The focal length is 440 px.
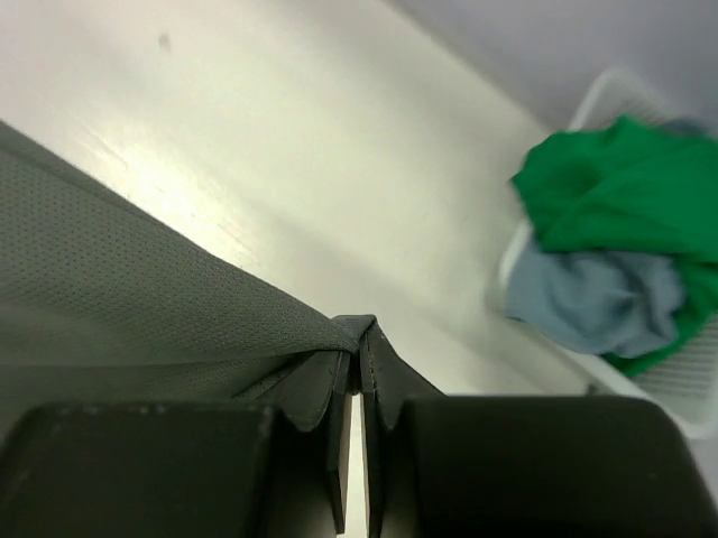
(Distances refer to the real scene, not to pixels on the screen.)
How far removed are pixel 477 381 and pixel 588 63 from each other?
40.8cm

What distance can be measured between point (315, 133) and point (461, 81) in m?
0.224

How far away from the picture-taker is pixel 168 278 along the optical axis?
0.397ft

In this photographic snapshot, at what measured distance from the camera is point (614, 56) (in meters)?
0.513

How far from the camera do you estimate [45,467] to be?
1.21 inches

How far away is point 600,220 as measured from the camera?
34.6cm

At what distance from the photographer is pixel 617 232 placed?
13.33 inches

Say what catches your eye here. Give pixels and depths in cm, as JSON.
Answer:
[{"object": "basket", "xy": [662, 387], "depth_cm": 46.4}]

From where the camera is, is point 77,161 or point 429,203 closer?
point 77,161

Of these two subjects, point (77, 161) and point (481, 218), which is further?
point (481, 218)

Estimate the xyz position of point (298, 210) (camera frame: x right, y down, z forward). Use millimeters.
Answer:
(-59, -60, 468)

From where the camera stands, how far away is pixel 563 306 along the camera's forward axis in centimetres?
36.2

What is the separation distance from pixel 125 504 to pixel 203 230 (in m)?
0.430

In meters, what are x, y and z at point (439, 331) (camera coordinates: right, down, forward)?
(0.090, 0.069, 0.473)

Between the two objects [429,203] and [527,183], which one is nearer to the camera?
[527,183]

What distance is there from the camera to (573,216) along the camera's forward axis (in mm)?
357

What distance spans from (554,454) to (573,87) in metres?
0.649

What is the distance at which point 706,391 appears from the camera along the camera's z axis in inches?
16.79
